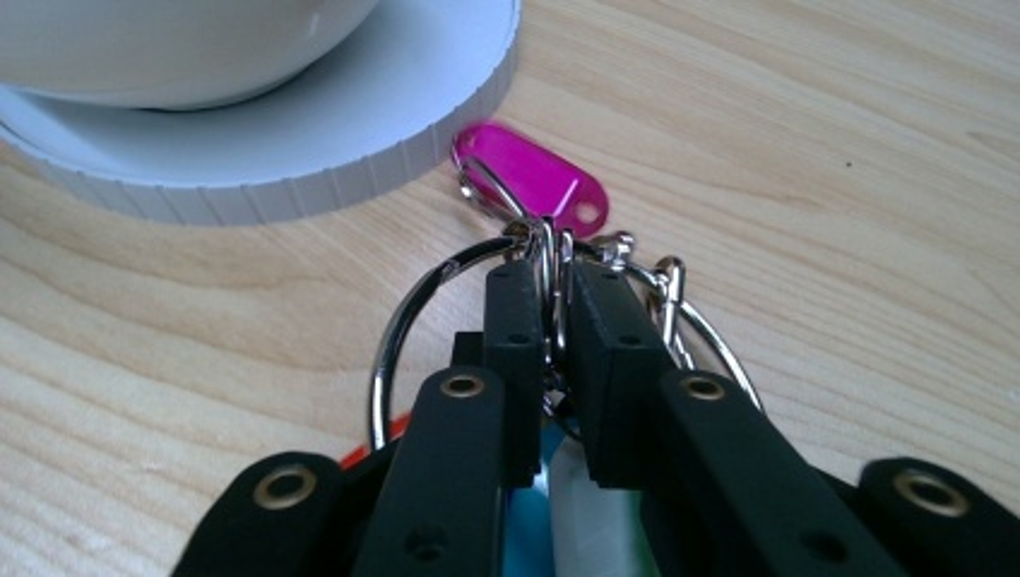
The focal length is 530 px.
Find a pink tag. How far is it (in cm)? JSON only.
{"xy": [556, 191], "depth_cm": 13.7}
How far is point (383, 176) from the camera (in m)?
0.14
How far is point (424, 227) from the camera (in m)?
0.14
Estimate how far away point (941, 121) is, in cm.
18.1
